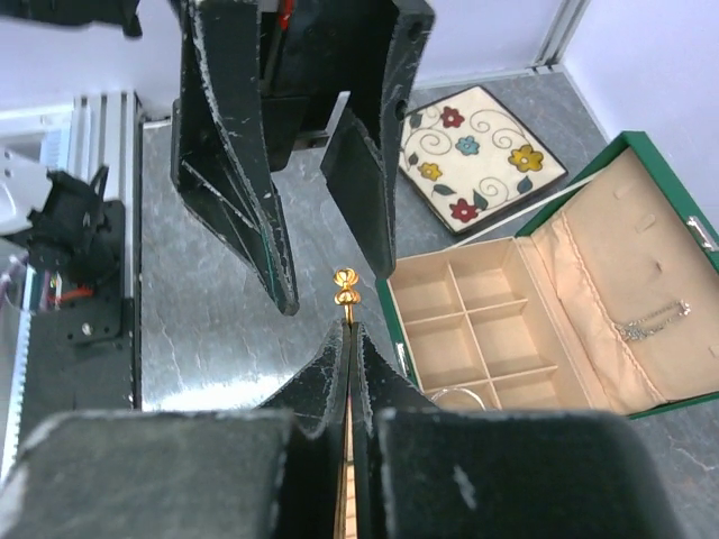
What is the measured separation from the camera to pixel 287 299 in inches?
7.34

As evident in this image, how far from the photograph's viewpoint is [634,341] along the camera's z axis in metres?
0.415

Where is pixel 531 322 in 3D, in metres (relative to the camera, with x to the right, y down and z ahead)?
(0.207, 0.062, 0.519)

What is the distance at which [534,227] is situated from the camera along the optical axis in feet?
1.695

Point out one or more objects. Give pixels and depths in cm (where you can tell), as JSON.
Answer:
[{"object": "floral dish", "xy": [472, 157], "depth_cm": 64.4}, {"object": "thin chain", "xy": [652, 320]}]

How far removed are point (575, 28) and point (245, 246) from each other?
793mm

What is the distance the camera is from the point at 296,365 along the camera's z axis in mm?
508

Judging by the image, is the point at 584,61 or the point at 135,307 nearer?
the point at 135,307

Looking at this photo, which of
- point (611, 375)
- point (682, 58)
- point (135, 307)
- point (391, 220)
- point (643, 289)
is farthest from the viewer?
point (682, 58)

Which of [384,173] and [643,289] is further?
[643,289]

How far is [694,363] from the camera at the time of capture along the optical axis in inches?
14.45

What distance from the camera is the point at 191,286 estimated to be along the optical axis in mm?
548

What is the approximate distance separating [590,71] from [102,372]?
2.768 ft

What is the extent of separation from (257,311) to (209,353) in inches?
2.89

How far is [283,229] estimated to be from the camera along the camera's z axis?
0.180 meters

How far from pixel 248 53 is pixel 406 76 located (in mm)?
75

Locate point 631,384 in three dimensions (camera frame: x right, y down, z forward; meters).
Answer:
(0.263, 0.109, 0.417)

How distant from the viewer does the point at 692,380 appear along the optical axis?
370mm
